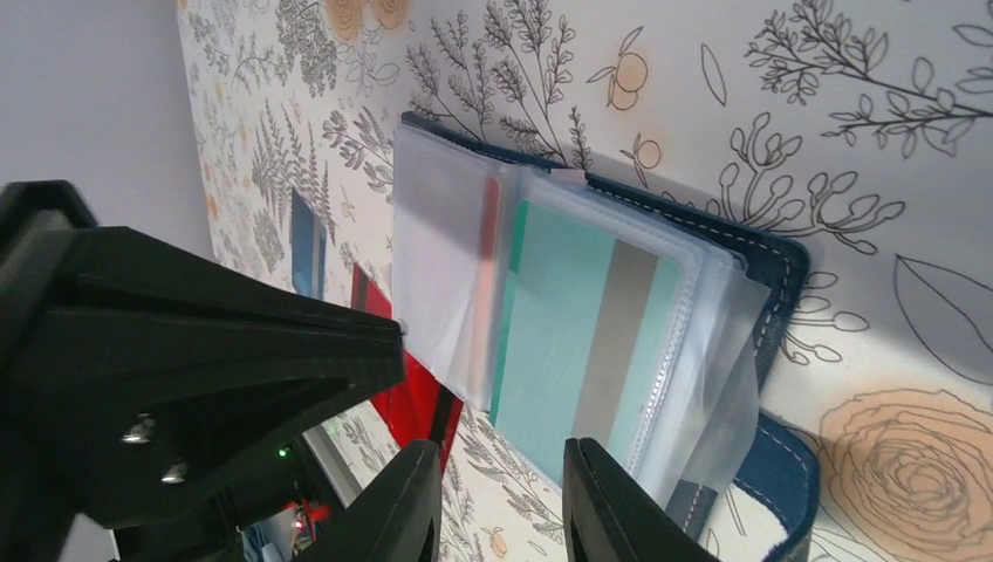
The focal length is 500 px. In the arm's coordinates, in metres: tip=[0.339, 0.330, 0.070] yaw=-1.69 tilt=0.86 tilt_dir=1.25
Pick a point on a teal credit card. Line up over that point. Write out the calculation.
Teal credit card: pixel (590, 299)
Where the gripper would land: (655, 384)
Offset right in the image: about -0.021 m
Offset up in the image: about 0.018 m
Image right, in the arm's axes = (cos(yaw), sin(yaw)) = (cos(-1.69), sin(-1.69)) = (-0.119, -0.993)
Image up, in the arm's axes = (-sin(yaw), cos(yaw)) = (0.993, -0.119)
Move = offset right * image right + offset up * image up = -0.021 * (-0.119, -0.993) + 0.018 * (0.993, -0.119) = (0.020, 0.019) m
New position = tip + move = (0.339, 0.330) + (0.020, 0.019) = (0.359, 0.349) m
Distance to move = sqrt(0.020^2 + 0.019^2) = 0.028 m
Lined up before the move (within 0.02 m)? 0.028 >= 0.02, so no
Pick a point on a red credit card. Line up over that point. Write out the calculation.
Red credit card: pixel (418, 409)
Where the gripper would land: (655, 384)
Offset right in the image: about -0.144 m
Offset up in the image: about -0.076 m
Image right, in the arm's axes = (cos(yaw), sin(yaw)) = (cos(-1.69), sin(-1.69)) = (-0.119, -0.993)
Image up, in the arm's axes = (-sin(yaw), cos(yaw)) = (0.993, -0.119)
Move = offset right * image right + offset up * image up = -0.144 * (-0.119, -0.993) + (-0.076) * (0.993, -0.119) = (-0.058, 0.152) m
New position = tip + move = (0.339, 0.330) + (-0.058, 0.152) = (0.281, 0.482) m
Distance to move = sqrt((-0.058)^2 + 0.152^2) = 0.163 m
Lined up before the move (within 0.02 m)? 0.163 >= 0.02, so no
